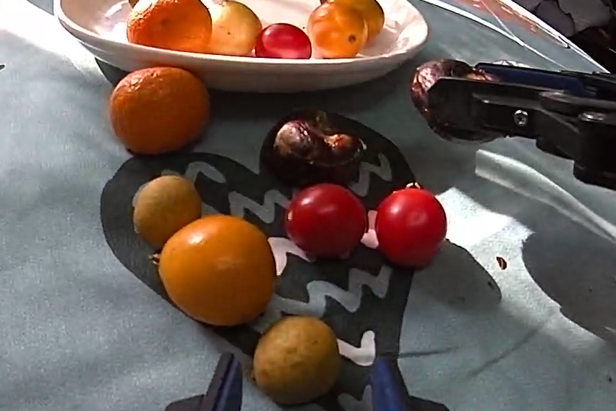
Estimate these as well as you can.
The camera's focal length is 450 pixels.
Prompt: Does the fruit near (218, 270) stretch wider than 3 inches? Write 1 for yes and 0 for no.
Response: 0

